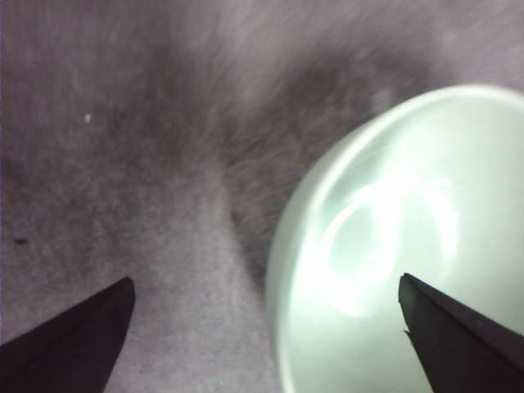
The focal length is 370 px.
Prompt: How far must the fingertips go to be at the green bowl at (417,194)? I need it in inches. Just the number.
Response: 3

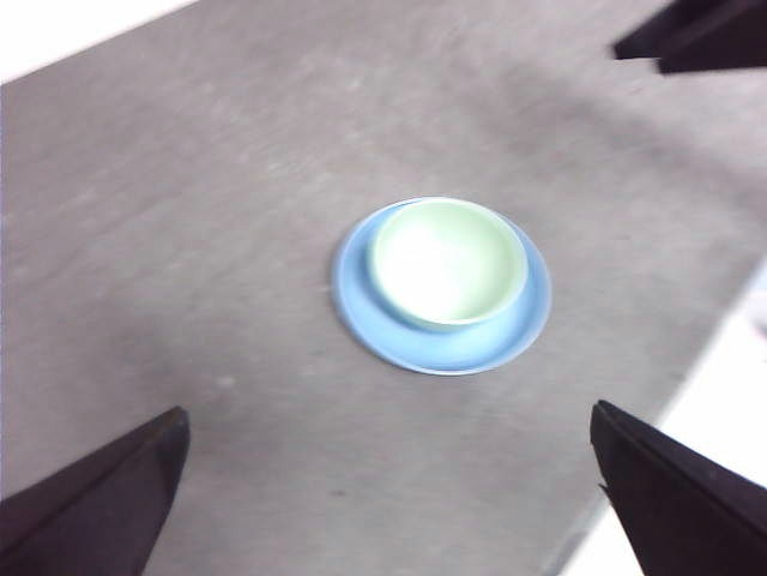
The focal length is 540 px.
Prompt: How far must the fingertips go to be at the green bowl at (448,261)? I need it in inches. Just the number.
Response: 17

